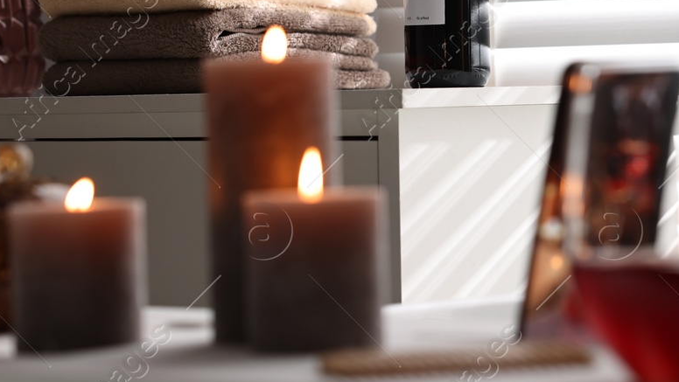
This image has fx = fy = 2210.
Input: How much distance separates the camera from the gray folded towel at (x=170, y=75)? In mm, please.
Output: Around 1947 mm
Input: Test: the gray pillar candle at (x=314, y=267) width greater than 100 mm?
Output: No
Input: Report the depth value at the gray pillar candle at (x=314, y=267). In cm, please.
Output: Around 105.9 cm
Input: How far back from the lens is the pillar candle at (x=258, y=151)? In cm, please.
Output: Around 110.3 cm
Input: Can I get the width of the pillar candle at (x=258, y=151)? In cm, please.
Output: Around 6.2 cm
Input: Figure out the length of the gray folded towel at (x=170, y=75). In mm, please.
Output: Around 309 mm
